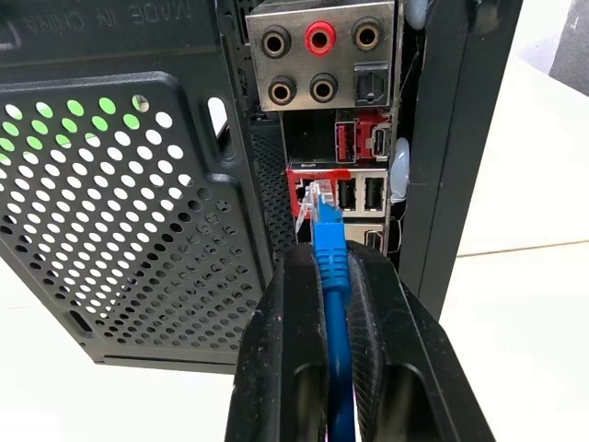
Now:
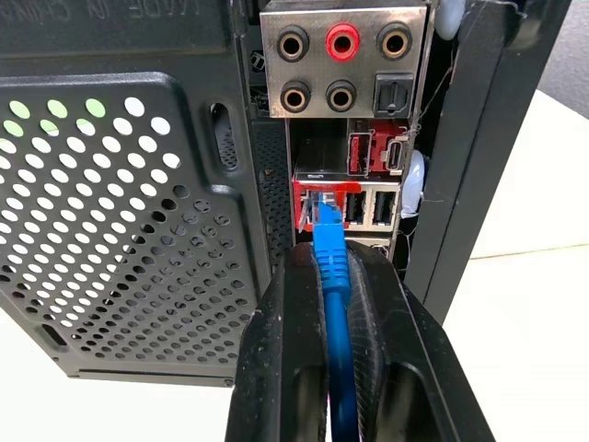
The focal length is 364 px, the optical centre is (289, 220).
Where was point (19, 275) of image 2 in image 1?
[48, 263]
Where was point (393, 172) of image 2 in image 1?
[379, 158]
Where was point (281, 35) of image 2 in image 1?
[264, 34]
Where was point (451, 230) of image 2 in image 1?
[439, 213]
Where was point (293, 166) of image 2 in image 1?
[288, 157]
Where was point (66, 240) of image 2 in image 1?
[87, 229]
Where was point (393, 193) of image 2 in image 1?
[381, 179]
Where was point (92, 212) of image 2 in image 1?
[109, 202]
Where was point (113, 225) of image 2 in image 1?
[127, 214]
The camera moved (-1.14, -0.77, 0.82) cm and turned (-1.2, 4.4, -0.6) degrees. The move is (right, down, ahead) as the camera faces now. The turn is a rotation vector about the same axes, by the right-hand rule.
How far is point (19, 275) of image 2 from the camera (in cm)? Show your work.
Match in image 1: (48, 263)
Lens distortion: small
Corrected for the turn = (48, 263) rotated by (1.2, -4.4, 0.6) degrees = (6, 255)
Disparity in y = 255 − 275 = -20 px
Pixels from centre = 255 − 220 = 35 px
Depth = (focal length × move down − pixels from centre × move ahead) / disparity = (364 × (-0.77) − 35 × 0.82) / (-20) = (-280.28 − 28.7) / (-20) = -308.98 / (-20) = 15.4 cm
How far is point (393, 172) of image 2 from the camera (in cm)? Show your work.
Match in image 1: (379, 158)
Lens distortion: small
Corrected for the turn = (379, 158) rotated by (1.2, -4.4, 0.6) degrees = (351, 152)
Disparity in x = 351 − 393 = -42 px
Pixels from centre = 351 − 289 = 62 px
Depth = (focal length × move right − pixels from centre × move ahead) / disparity = (364 × (-1.14) − 62 × 0.82) / (-42) = (-414.96 − 50.84) / (-42) = -465.8 / (-42) = 11.1 cm
